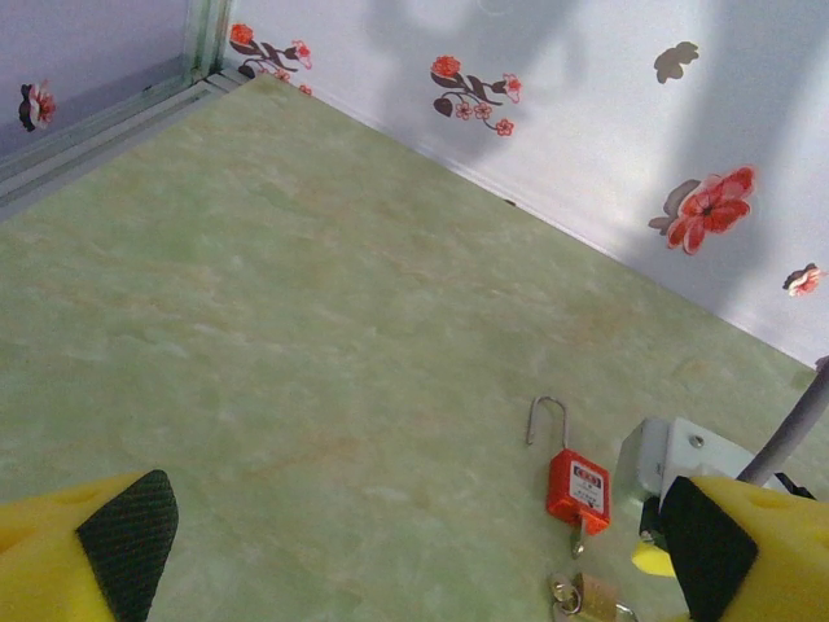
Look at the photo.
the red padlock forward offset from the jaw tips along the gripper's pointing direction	184 millimetres
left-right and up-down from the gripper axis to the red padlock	right: 111 millimetres, down: 205 millimetres
